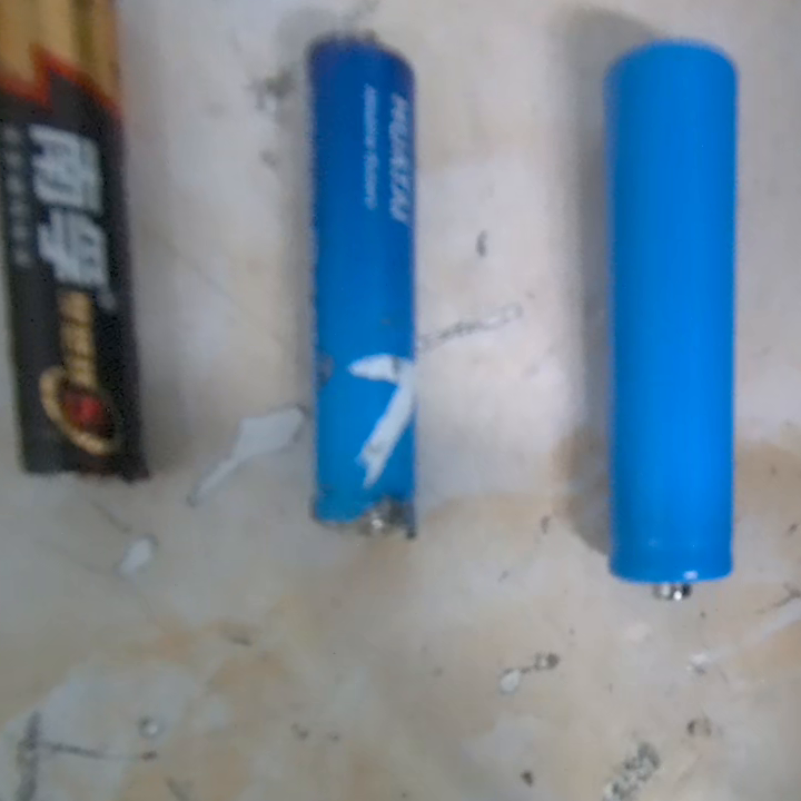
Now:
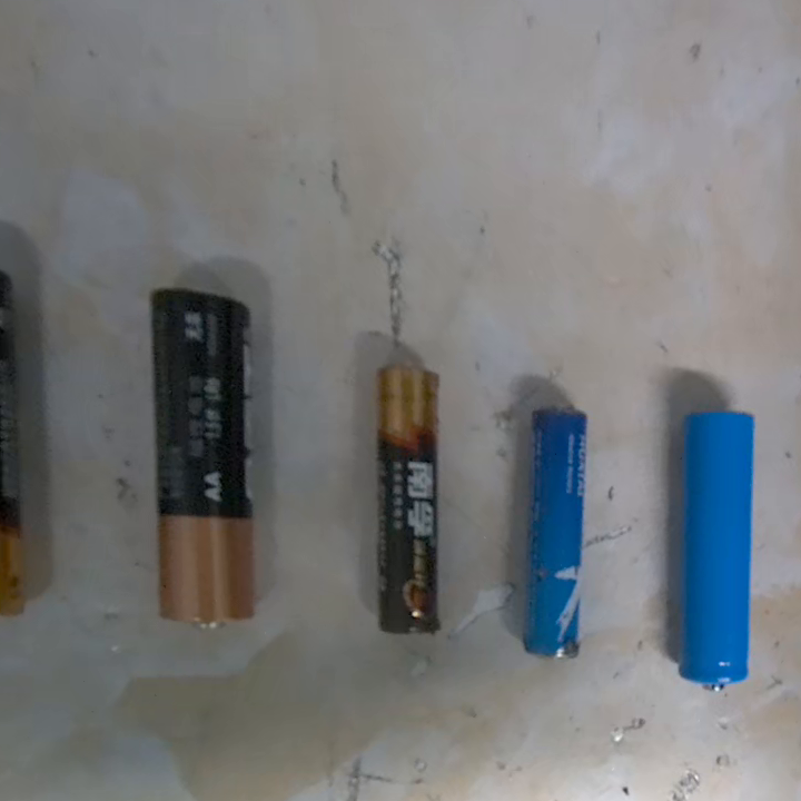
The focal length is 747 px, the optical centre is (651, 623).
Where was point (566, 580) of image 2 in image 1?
[376, 380]
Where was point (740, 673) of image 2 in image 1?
[717, 565]
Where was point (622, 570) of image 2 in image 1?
[509, 387]
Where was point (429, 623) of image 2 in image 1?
[120, 461]
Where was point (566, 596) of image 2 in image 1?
[378, 412]
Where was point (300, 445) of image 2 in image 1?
out of view
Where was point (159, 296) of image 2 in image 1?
out of view
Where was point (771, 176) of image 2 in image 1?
out of view
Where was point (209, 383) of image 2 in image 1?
out of view
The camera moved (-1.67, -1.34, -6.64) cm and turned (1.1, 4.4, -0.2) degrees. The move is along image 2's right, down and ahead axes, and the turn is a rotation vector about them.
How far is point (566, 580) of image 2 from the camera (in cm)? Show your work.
In image 1: (376, 380)
Lens distortion: small, but non-square pixels can throw off triangulation
Depth ≈ 13.7 cm
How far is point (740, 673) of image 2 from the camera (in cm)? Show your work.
In image 1: (717, 565)
Lens distortion: small
With the camera's turn undone = (717, 565) rotated by (-1.1, -4.4, 0.2) degrees = (660, 580)
Parallax in y = 580 - 673 = -93 px
Pixels from centre = 580 - 623 = -43 px
Depth = (focal length * move down - pixels from centre * move ahead) / parallax = (747 * (-1.34) - (-43) * (-6.64)) / (-93) = (-1000.98 - 285.52) / (-93) = -1286.5 / (-93) = 13.8 cm
